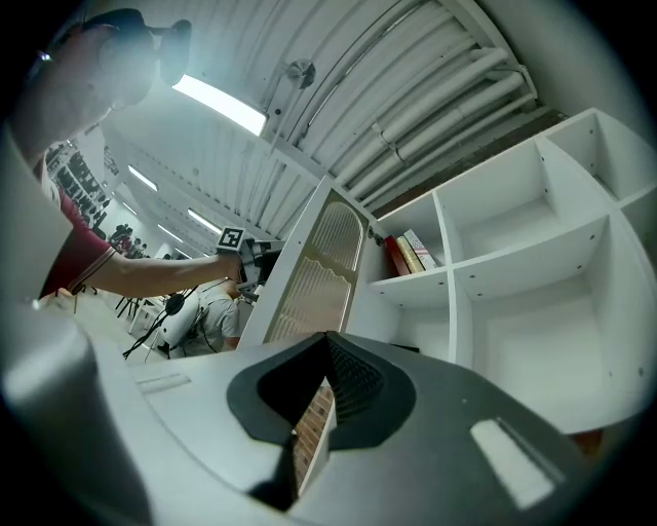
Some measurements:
camera to the spot at x=401, y=259 distance pls

I'd estimate 52.8cm.

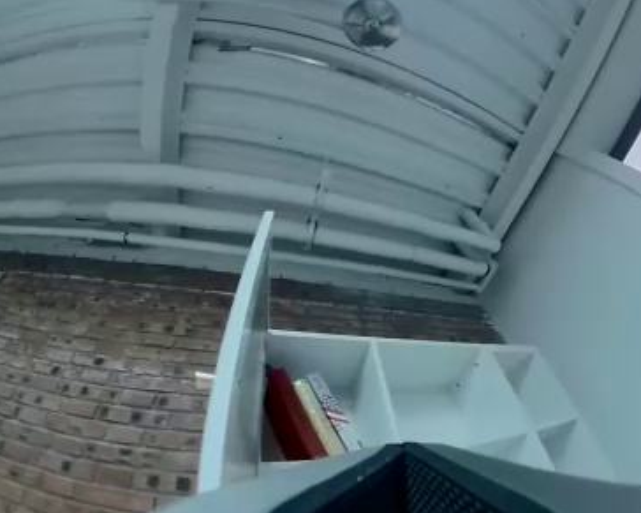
camera to the spot at x=411, y=330 distance pls

I'd estimate 119.0cm.

